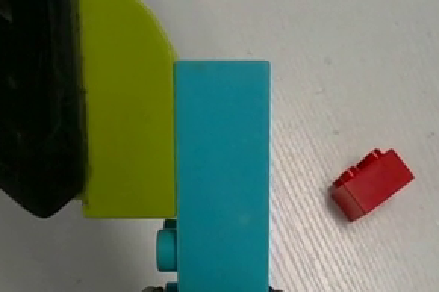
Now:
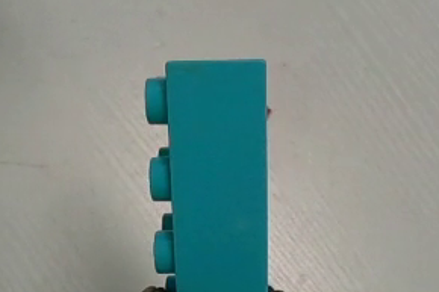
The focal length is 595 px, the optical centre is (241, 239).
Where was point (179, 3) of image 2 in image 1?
[340, 55]
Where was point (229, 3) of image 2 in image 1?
[386, 63]
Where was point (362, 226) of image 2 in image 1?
out of view
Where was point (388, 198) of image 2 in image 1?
out of view
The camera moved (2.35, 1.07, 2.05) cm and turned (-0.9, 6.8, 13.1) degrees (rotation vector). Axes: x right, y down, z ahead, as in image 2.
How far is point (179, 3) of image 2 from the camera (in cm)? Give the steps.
Same point in image 1: (340, 55)
Lens distortion: small
With the camera's turn undone = (340, 55) rotated by (0.9, -6.8, -13.1) degrees = (224, 37)
Disparity in x = 224 - 179 = 45 px
Pixels from centre = 224 - 241 = -17 px
Depth = (focal length * move right - pixels from centre * move ahead) / disparity = (595 * 2.35 - (-17) * 2.05) / 45 = (1398.25 - (-34.85)) / 45 = 1433.1 / 45 = 31.8 cm
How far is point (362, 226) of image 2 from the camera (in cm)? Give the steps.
Same point in image 1: out of view, so can't triangulate
Depth ~ 31.2 cm
